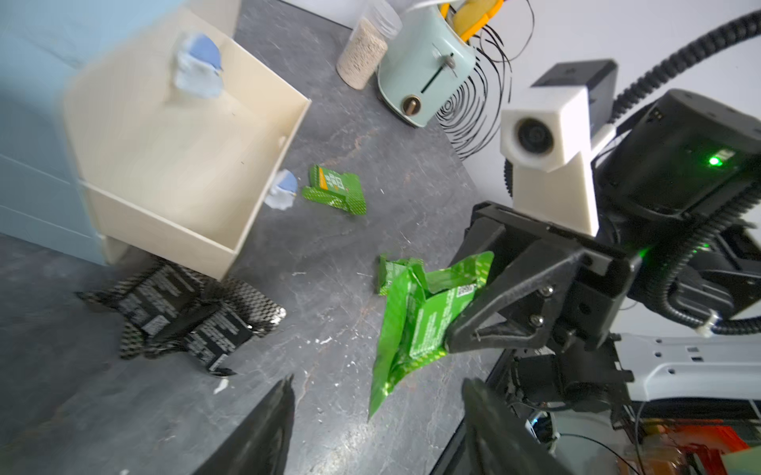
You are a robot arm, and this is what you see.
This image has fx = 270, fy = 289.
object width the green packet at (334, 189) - 46 millimetres
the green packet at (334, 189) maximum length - 79 millimetres
